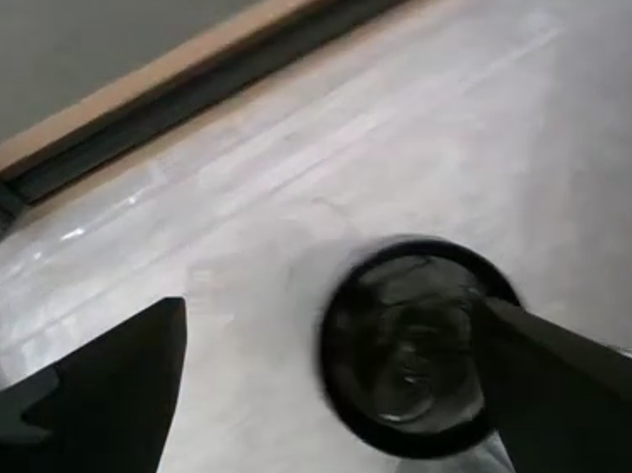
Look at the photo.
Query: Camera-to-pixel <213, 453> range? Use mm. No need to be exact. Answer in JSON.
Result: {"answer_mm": 287}
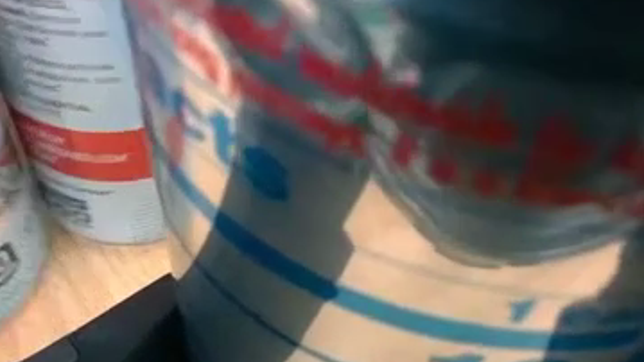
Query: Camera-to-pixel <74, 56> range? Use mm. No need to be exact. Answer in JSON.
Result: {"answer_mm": 104}
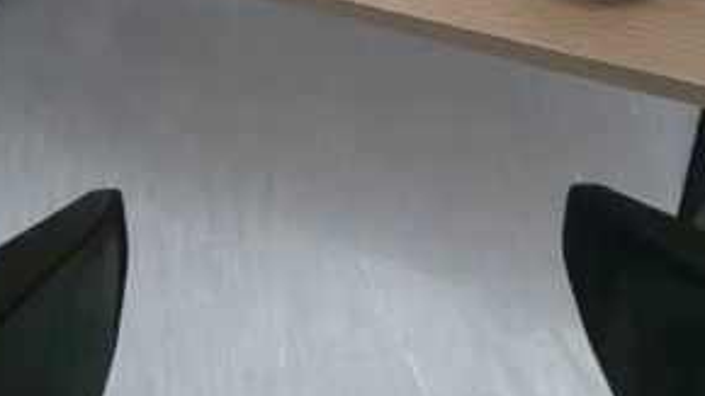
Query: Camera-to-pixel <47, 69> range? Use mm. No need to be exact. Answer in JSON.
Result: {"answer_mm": 428}
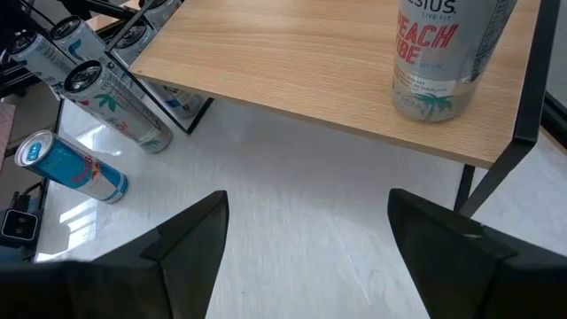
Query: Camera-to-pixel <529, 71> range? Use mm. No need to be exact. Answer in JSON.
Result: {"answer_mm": 184}
